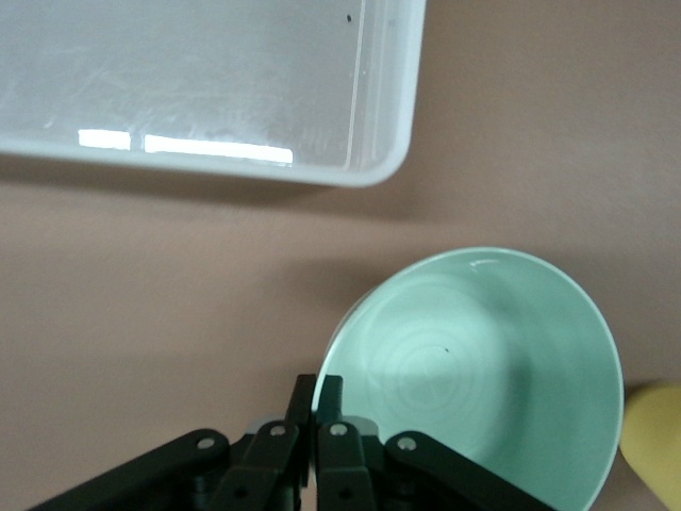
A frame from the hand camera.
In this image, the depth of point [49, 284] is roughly 22.3 cm.
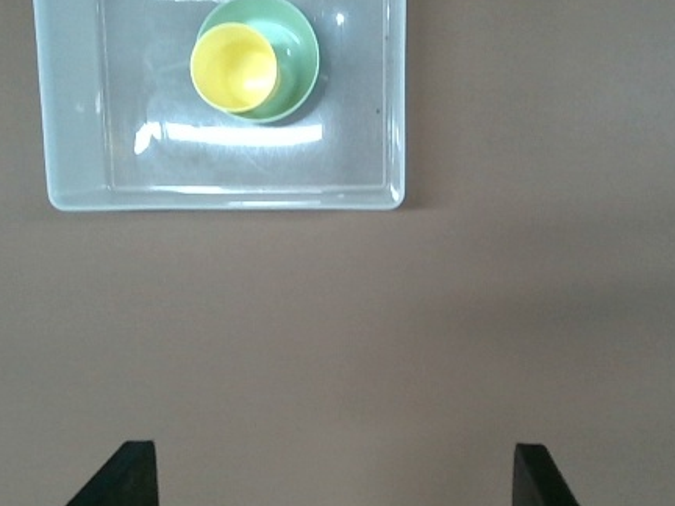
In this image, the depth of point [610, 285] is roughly 63.2 cm.
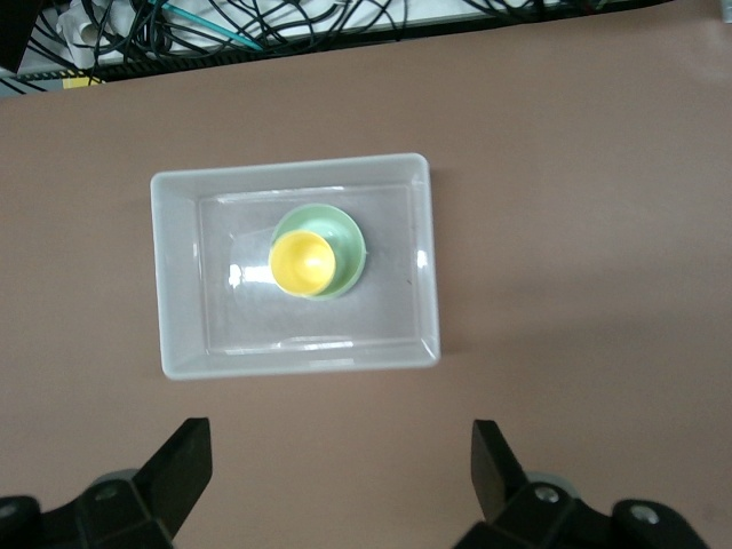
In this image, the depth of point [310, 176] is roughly 54.7 cm.
